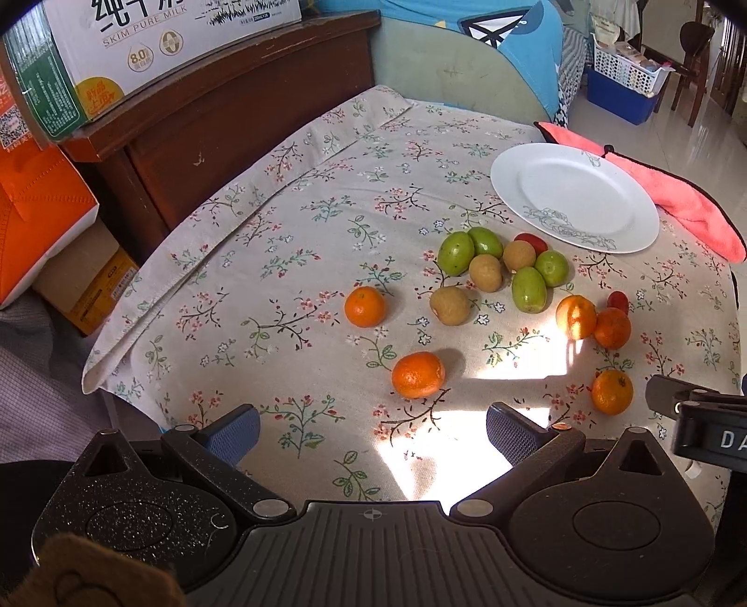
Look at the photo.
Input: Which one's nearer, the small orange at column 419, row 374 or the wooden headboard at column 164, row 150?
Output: The small orange, it seems.
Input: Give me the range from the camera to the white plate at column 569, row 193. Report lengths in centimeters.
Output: 32.9 cm or so.
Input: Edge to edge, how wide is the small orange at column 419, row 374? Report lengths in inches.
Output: 1.3 in or so.
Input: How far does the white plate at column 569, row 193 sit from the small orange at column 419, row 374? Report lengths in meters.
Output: I get 0.289 m.
